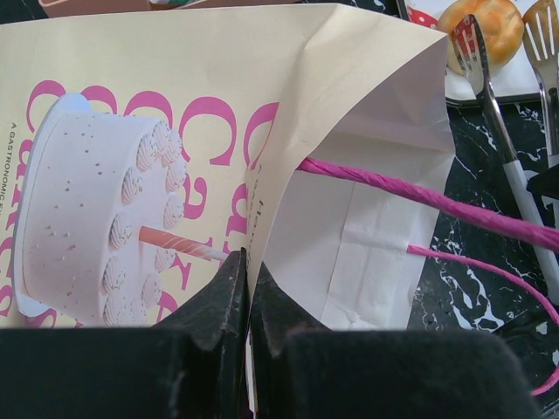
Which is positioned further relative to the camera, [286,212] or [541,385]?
[541,385]

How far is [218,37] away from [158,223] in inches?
3.33

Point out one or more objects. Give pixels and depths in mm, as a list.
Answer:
- round bun (491, 26): 382 mm

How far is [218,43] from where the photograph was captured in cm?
16.1

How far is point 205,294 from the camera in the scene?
96 millimetres

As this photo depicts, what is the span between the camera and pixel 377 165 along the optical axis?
0.712 ft

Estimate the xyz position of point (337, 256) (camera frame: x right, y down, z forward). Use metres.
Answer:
(0.038, 0.031, 0.252)

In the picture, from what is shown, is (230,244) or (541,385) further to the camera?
(541,385)

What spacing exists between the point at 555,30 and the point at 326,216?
0.28 m

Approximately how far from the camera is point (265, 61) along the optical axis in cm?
15.2

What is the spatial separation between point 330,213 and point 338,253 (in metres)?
0.03

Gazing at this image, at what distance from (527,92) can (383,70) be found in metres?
0.39

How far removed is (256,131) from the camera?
0.15 m

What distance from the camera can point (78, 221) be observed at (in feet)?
0.46

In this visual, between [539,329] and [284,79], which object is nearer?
[284,79]

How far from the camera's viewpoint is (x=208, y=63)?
16.3 cm

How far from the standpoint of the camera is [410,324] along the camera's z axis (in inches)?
13.90

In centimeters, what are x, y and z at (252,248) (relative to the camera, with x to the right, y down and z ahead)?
(-0.9, 1.3, 12.9)
